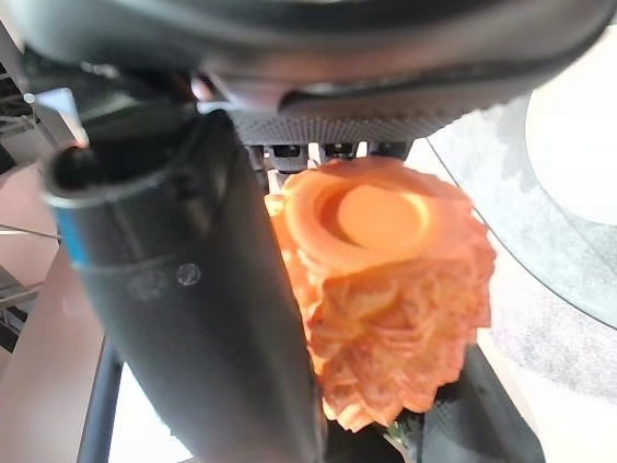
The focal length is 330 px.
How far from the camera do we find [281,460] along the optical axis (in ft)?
0.287

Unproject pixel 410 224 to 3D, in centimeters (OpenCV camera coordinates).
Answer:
(3.2, -0.2, 10.4)

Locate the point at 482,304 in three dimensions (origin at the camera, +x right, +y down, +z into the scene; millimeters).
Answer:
(57, 24, 108)

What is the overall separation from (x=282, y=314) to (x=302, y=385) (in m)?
0.025

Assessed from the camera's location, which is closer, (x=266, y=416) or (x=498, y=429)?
(x=266, y=416)

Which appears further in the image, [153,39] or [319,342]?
[319,342]

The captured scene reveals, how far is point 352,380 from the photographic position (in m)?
0.101

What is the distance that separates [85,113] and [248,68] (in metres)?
0.026

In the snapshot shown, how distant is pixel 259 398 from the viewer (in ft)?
0.259

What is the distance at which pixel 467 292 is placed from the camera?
105mm

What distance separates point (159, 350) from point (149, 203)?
1.23 inches

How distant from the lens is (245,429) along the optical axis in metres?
0.080

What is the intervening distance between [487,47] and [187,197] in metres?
0.053

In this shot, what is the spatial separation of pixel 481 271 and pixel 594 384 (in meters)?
1.103

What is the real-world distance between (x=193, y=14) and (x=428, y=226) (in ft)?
0.276

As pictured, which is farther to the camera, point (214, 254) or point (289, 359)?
point (289, 359)

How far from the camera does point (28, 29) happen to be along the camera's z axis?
43 millimetres

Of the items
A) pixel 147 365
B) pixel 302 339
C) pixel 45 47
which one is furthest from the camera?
pixel 302 339

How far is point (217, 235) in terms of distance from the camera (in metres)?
0.060

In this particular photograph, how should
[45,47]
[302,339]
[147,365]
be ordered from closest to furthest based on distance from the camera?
1. [45,47]
2. [147,365]
3. [302,339]

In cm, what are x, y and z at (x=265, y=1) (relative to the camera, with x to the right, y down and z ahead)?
(-0.6, -3.1, 4.4)

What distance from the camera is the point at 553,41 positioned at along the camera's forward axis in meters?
0.052

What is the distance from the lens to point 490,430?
0.105m
